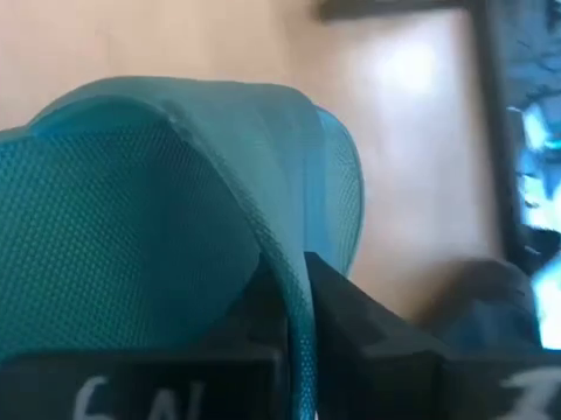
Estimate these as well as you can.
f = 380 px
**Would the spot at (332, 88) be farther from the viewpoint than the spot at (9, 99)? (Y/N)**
Y

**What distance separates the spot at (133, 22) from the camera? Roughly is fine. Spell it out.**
Fourteen centimetres

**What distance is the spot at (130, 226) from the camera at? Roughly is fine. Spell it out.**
Eleven centimetres

